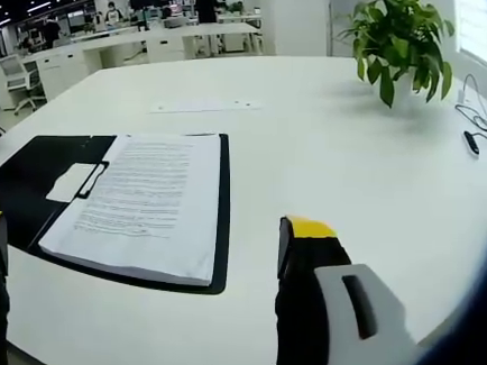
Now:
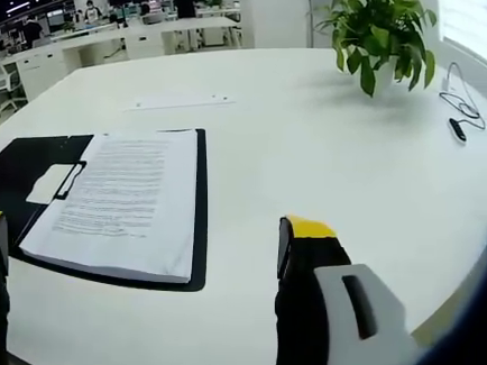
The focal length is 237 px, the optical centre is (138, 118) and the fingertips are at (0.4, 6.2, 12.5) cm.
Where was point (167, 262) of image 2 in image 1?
[189, 264]
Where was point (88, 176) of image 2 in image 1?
[110, 177]
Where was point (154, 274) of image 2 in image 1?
[175, 276]
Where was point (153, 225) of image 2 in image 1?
[176, 227]
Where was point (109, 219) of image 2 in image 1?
[131, 220]
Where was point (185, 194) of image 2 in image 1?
[208, 198]
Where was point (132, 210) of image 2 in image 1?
[155, 212]
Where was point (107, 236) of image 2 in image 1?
[129, 236]
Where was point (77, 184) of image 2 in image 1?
[100, 184]
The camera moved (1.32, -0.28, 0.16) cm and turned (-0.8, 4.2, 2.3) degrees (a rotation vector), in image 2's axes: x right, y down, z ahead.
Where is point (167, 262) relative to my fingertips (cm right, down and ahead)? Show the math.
In image 1: (189, 264)
Lens distortion: too large to triangulate
Estimated depth ≈ 21.3 cm
Right of the camera ≈ 3.1 cm
Down from the camera ≈ 15.0 cm
From the fingertips = (right, down, depth) − fingertips = (3.1, 15.0, 21.3) − (0.4, 6.2, 12.5) = (2.7, 8.8, 8.8) cm
If I closed now, would that point be between the fingertips? no
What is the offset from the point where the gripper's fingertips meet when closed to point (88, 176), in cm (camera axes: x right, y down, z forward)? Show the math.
In image 1: (110, 177)
Lens distortion: small
Without the rotation = (110, 177) rotated by (0.8, -4.2, -2.3) degrees = (95, 176)
Parallax in x = 95 − 88 = 7 px, too small to triangulate
Estimated depth ≈ 37.5 cm
Right of the camera ≈ -8.2 cm
Down from the camera ≈ 9.6 cm
From the fingertips = (right, down, depth) − fingertips = (-8.2, 9.6, 37.5) − (0.4, 6.2, 12.5) = (-8.6, 3.4, 25.0) cm
If I closed now, would that point be between the fingertips? no
